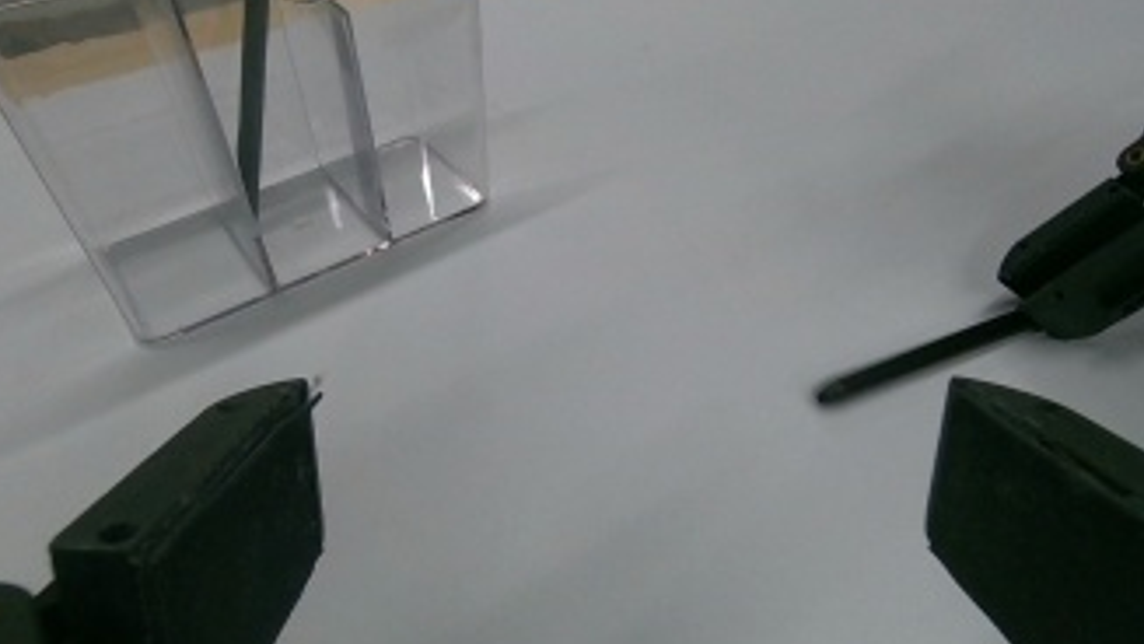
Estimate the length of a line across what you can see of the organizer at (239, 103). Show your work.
Physical span: about 13.1 cm
Edge pixels: (22, 147), (484, 147)
Span in the image = 484 - 22 = 462 px
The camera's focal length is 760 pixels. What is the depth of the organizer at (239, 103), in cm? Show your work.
Depth = focal length * physical span / span in the image = 760 * 13.1 / 462 = 21.5 cm
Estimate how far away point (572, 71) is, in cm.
34.4
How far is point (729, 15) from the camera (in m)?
0.384
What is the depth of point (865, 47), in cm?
36.1
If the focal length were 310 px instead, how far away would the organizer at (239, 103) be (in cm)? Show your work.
Depth = focal length * physical span / span in the image = 310 * 13.1 / 462 = 8.8 cm
